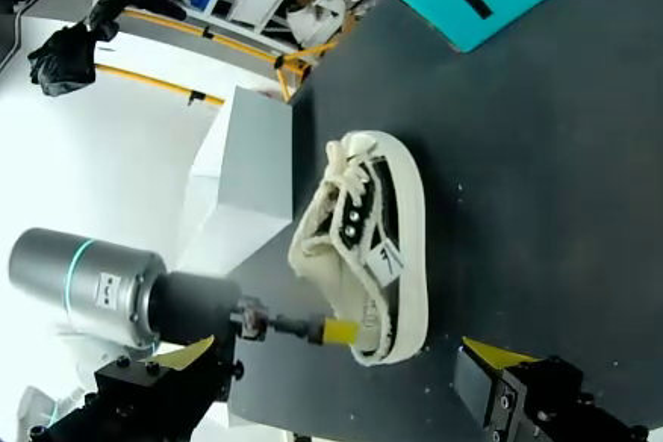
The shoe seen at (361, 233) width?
0.138 m
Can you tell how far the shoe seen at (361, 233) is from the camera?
0.292 m
